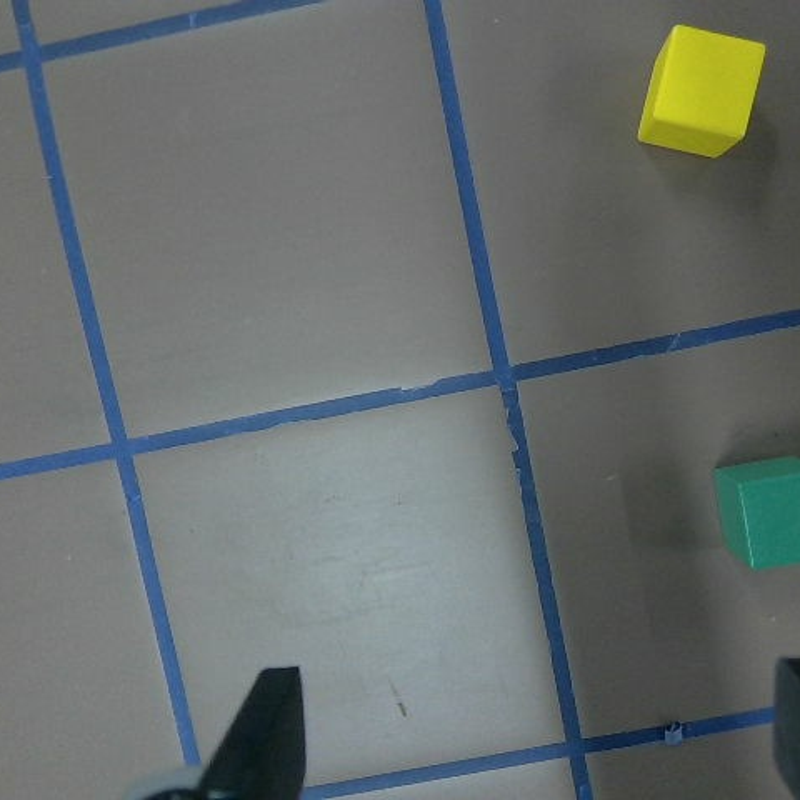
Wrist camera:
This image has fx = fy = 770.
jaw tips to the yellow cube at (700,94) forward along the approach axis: 26.3 centimetres
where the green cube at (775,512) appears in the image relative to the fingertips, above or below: above
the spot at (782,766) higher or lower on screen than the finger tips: lower
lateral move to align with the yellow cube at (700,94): 10.3 centimetres right
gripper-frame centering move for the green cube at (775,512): 15.1 centimetres right, then 3.2 centimetres down
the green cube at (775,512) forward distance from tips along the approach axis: 26.1 centimetres
